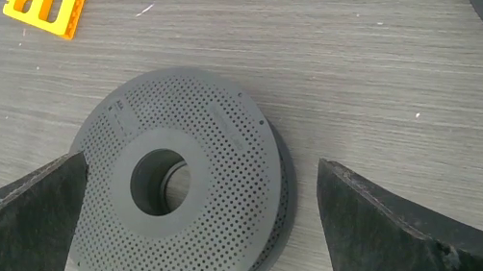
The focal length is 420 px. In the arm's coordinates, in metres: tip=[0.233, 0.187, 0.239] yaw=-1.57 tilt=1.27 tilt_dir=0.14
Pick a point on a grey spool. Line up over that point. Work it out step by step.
Grey spool: pixel (166, 261)
Going straight down, the gripper lands at: (314, 229)
Error right in the picture ~ -0.099 m
Error up in the picture ~ -0.027 m
Picture right, in the arm's axes = (cos(yaw), sin(yaw)) = (cos(-1.57), sin(-1.57)) = (0.001, -1.000)
Picture up, in the arm's axes = (-sin(yaw), cos(yaw)) = (1.000, 0.001)
Move = error right * picture right + error up * picture up = -0.099 * (0.001, -1.000) + (-0.027) * (1.000, 0.001) = (-0.027, 0.099) m
Goal = tip + move = (0.233, 0.187) + (-0.027, 0.099) = (0.206, 0.286) m
Length of the move = sqrt((-0.027)**2 + 0.099**2) = 0.103 m
Lined up to begin with (within 0.02 m)? 0.103 >= 0.02, so no
